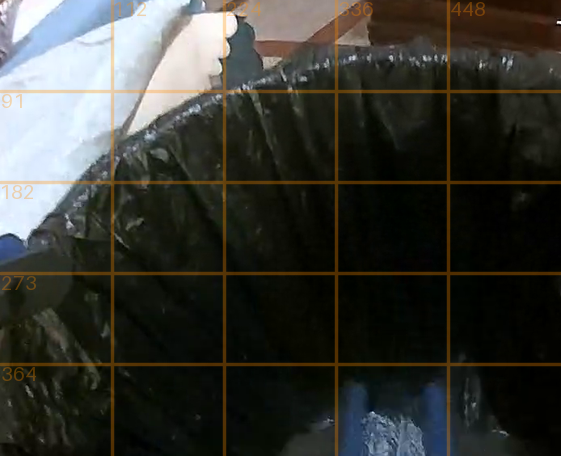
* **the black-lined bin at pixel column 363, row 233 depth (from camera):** 334 millimetres.
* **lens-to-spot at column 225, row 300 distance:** 331 millimetres.
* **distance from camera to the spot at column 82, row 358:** 241 millimetres.
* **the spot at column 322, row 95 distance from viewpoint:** 292 millimetres.
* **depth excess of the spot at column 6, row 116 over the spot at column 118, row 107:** 128 millimetres.
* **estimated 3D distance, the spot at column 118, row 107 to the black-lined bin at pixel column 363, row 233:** 214 millimetres.
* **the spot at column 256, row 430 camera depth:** 346 millimetres.
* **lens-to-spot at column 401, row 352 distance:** 374 millimetres.
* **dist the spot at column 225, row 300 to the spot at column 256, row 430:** 102 millimetres.
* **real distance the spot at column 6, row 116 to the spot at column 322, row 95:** 405 millimetres.
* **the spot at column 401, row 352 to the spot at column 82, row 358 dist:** 243 millimetres.
